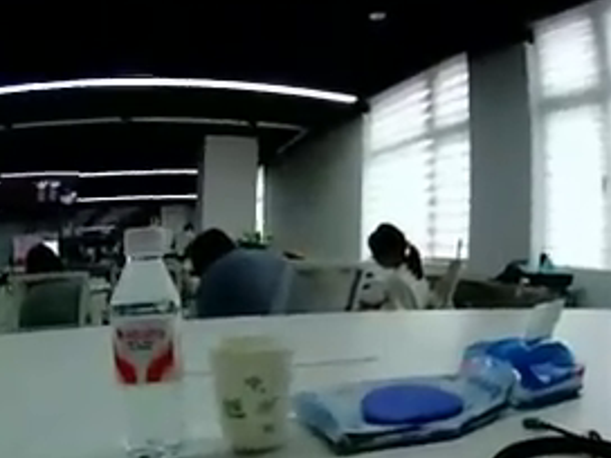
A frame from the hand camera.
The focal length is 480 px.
How far away from the viewer does the spot at (x=131, y=335) sit in m? Number only. 0.32
Tell me the distance from the camera to the spot at (x=457, y=205). Report lengths in m. Number only. 3.82
Distance to the spot at (x=37, y=198) exceeds distance to the spot at (x=598, y=16) by how much in m? Number only. 0.77
